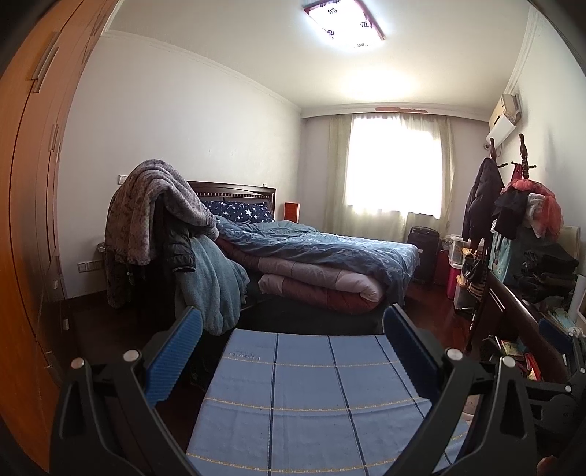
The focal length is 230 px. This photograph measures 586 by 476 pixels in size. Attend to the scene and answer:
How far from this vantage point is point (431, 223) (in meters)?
2.752

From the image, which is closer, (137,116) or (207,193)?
(137,116)

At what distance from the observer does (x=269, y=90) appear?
284.1 centimetres

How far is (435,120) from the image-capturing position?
8.204 ft

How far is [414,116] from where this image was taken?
266.6 centimetres

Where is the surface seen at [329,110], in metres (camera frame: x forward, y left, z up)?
(3.291, -0.603, 2.248)

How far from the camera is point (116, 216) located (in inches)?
24.95

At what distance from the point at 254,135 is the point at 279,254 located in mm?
2405

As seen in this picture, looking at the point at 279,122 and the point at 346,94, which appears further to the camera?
the point at 279,122

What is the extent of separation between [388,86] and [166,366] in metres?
3.305

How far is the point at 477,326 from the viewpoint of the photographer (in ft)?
3.707

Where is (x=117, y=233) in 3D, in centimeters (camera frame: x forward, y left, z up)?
(61.1, 61.8, 3.3)

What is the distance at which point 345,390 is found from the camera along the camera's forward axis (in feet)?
1.455

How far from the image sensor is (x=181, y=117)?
186.3 cm

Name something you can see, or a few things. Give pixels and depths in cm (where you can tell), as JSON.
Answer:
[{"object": "unmade bed", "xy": [322, 252], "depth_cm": 92.9}, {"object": "bright curtained window", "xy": [394, 166]}, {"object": "blue checked cloth", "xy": [312, 398], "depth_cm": 41.7}]

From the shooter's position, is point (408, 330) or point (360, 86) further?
point (360, 86)

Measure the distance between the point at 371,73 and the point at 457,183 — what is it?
1895mm

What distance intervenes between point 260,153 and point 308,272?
255.0 centimetres
